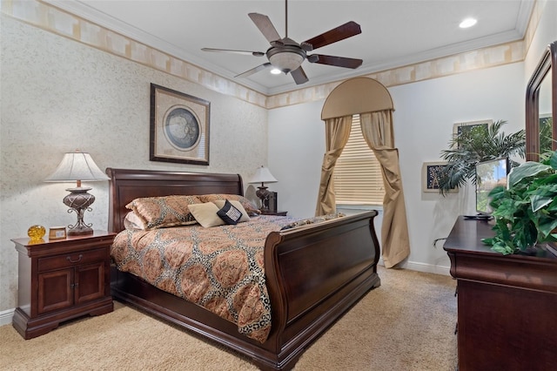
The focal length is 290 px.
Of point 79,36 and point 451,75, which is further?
point 451,75

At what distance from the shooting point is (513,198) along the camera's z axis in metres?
1.17

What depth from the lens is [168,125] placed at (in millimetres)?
3854

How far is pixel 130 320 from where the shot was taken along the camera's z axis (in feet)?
8.46

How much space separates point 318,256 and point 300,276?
33cm

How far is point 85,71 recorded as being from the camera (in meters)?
3.05

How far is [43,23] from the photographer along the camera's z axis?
2766 millimetres

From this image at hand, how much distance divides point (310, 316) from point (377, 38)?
10.8 feet

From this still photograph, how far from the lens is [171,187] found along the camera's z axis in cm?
379

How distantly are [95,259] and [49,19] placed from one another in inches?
92.3

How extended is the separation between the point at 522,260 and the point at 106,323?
9.68 ft

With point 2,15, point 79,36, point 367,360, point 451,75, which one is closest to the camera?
point 367,360

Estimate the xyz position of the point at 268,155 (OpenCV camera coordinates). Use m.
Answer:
(-0.19, -0.58, 5.60)

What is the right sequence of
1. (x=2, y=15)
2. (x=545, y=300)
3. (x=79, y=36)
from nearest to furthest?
(x=545, y=300)
(x=2, y=15)
(x=79, y=36)

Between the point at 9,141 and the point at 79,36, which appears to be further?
the point at 79,36

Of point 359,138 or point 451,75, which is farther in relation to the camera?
point 359,138

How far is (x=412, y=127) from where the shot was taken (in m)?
4.12

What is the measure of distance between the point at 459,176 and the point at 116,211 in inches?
152

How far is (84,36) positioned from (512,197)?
3.88 metres

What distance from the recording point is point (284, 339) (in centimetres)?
191

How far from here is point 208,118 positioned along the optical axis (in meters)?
4.39

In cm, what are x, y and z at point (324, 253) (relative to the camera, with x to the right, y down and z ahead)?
(38, 57, 243)

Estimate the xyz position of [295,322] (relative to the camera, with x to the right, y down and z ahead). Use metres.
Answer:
(0.12, 0.95, 2.02)
